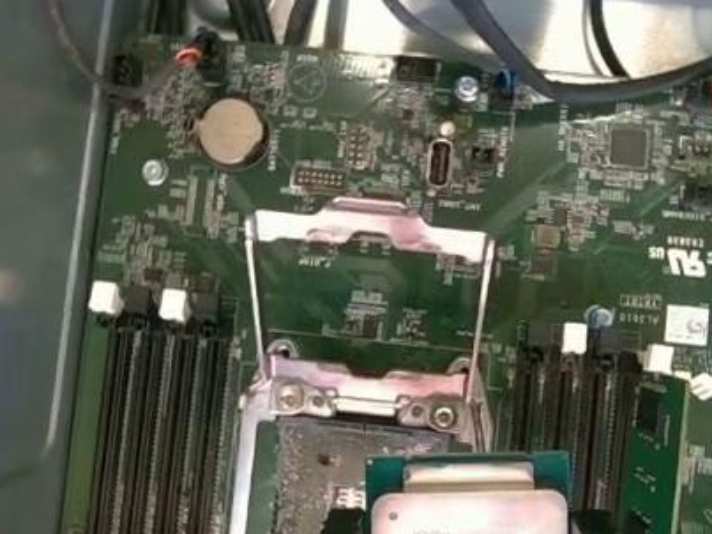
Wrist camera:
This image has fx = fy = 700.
Query: Need the closer of the spot at column 11, row 168 and the cpu cover @ column 373, row 230 to the camera.
Result: spot at column 11, row 168
Query: What depth would a depth sensor at the camera report for the spot at column 124, row 524? (Unit: mm) Digits only.
Result: 219
Query: From the camera, how far is the spot at column 78, row 501? (Unit: mm) Digits only.
Result: 222
Query: So how far away from us is the spot at column 0, row 527 in this picture? (Unit: mm) Digits only.
Result: 199
Query: How far off is the spot at column 108, row 526 from whoever took this picture? (Unit: mm) Digits only.
Result: 220
Query: Say the depth of the spot at column 707, row 80. (Unit: mm) Digits only.
Result: 192
